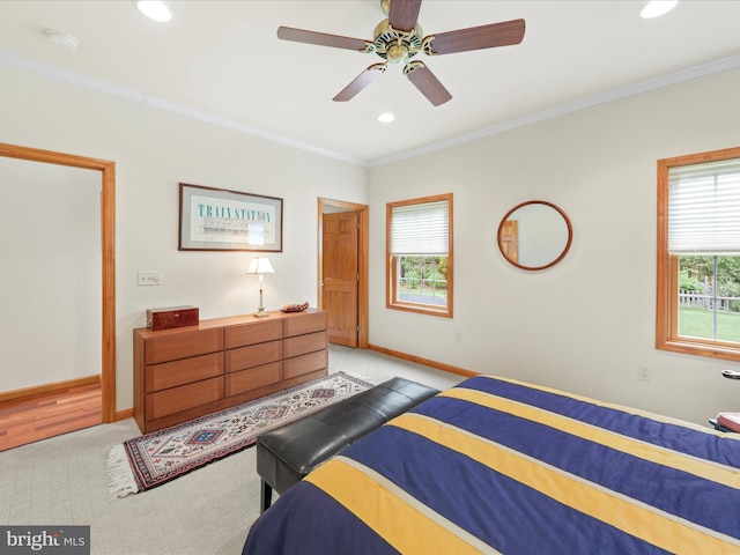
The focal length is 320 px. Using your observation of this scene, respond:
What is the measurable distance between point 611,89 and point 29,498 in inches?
194

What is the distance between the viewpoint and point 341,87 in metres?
2.69

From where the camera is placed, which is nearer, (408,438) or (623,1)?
(408,438)

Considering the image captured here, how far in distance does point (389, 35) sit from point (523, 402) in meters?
2.01

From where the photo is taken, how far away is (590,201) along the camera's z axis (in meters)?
2.91

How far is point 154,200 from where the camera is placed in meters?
2.91

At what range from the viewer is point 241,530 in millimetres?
1645

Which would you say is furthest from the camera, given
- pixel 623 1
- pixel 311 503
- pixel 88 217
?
pixel 88 217

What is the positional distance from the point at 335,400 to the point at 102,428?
74.7 inches

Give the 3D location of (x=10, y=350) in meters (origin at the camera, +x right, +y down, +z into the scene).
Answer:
(-3.43, 0.70, 3.09)

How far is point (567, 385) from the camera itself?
3068 millimetres

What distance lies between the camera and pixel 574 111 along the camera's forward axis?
9.75 ft

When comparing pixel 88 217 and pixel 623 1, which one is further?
pixel 88 217

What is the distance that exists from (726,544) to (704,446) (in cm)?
57

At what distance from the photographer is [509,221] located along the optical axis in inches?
134

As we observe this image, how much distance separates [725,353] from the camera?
235cm

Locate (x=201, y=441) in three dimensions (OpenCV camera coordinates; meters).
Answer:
(-1.27, 1.23, 2.44)

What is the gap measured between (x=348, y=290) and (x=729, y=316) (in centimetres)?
401

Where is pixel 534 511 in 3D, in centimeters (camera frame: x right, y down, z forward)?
(48, 68, 95)

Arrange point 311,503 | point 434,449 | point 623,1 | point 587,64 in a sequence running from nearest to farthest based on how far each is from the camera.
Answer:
point 311,503 → point 434,449 → point 623,1 → point 587,64

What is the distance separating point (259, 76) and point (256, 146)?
114 cm

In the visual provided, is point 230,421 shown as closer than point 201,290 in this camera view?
Yes

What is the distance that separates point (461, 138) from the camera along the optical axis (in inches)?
147
